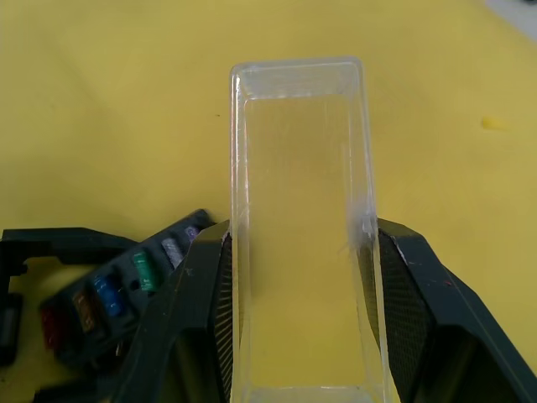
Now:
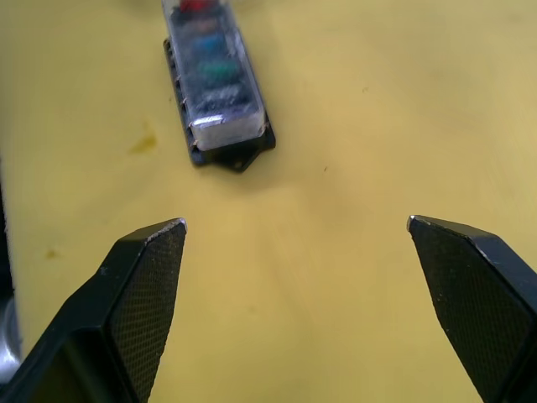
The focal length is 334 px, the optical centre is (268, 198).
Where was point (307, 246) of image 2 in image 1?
out of view
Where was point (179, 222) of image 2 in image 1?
on the gripper
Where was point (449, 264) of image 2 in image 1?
on the gripper
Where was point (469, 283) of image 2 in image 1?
on the gripper
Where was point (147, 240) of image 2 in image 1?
on the gripper
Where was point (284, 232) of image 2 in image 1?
out of view
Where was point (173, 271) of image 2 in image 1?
on the gripper
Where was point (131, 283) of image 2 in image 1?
on the gripper
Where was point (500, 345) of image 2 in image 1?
on the gripper
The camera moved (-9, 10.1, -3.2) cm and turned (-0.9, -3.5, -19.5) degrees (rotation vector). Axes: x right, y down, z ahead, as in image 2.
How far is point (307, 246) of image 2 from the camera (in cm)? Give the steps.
Same point in image 1: out of view, so can't triangulate
Depth by eye ≈ 18.6 cm
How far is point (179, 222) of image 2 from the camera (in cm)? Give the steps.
Same point in image 1: it moves with the camera, so can't triangulate
Depth by eye ≈ 10.1 cm
